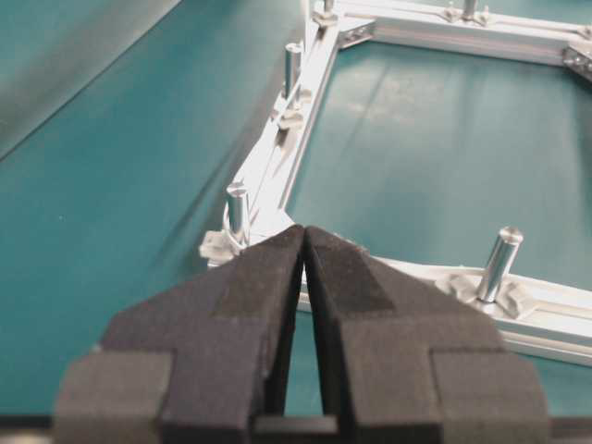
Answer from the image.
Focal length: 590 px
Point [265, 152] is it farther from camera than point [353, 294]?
yes
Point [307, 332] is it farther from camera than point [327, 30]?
no
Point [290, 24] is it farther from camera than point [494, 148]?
yes
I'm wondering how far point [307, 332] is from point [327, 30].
0.326 m
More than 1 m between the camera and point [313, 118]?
no
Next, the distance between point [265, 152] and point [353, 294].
0.340 m
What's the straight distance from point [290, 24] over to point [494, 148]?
0.256 m
